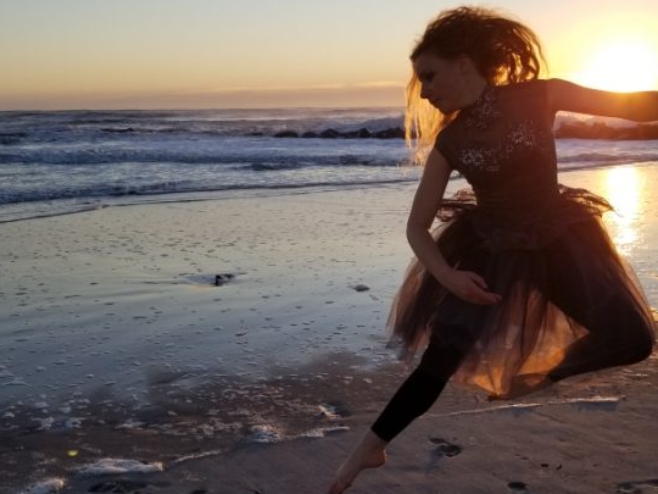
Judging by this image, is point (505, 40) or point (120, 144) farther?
point (120, 144)

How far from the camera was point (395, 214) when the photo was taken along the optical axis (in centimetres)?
1294

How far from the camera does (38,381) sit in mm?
5673

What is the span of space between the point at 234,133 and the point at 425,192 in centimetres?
3915

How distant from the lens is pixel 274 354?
6.10 metres

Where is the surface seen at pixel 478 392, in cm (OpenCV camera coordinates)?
(75, 73, 453)

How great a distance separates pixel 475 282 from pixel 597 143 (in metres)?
27.1

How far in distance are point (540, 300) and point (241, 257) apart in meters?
6.00

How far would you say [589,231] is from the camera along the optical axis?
3841 millimetres

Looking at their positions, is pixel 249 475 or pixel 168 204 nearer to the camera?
pixel 249 475

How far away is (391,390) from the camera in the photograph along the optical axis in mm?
5314

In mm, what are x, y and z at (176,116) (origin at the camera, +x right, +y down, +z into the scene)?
(-11681, -9980, 70542)

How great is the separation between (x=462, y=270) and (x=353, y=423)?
1.34 m

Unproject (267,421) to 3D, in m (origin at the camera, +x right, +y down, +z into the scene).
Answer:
(-0.33, 0.94, 4.90)

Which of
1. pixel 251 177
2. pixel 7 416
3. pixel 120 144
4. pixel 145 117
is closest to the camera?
pixel 7 416

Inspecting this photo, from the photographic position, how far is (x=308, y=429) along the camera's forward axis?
476 centimetres

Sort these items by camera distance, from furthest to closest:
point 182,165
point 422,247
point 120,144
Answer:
point 120,144
point 182,165
point 422,247

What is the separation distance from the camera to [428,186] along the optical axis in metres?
3.70

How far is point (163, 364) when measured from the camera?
594cm

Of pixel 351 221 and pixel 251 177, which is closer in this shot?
pixel 351 221

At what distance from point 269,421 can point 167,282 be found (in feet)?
12.2

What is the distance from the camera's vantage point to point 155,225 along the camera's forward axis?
1218 centimetres

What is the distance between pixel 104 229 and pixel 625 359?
912 cm
